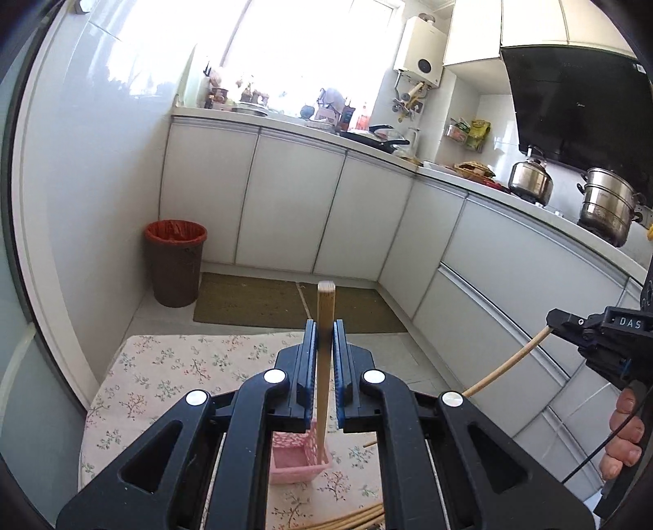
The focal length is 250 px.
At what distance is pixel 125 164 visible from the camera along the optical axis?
1.708ft

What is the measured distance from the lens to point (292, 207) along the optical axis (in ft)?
3.707

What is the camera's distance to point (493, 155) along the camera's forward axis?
1.260 m

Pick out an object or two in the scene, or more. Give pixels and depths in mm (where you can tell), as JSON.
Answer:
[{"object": "floral-cloth table", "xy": [163, 367], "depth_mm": 383}, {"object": "pink perforated basket", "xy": [300, 459], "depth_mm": 309}, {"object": "bamboo chopstick", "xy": [325, 310]}, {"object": "red liner", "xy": [175, 232], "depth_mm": 937}]

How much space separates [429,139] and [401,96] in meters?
0.376

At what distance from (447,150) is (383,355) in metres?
1.354

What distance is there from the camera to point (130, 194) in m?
0.616

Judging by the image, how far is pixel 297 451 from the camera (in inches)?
12.57

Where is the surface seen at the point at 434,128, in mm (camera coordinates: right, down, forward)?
(746, -952, 1432)

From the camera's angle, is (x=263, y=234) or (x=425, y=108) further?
(x=425, y=108)

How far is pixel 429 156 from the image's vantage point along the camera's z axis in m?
1.487

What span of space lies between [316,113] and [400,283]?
3.923ft

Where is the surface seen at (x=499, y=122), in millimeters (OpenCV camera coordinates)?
(1155, -968, 1177)

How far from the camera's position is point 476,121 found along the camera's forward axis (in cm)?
133.1

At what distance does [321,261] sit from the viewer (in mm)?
1318

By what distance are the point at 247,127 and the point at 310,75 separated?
2.994 feet

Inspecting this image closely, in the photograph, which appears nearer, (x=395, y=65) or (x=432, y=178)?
(x=432, y=178)

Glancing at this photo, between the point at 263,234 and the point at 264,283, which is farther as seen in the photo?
the point at 264,283
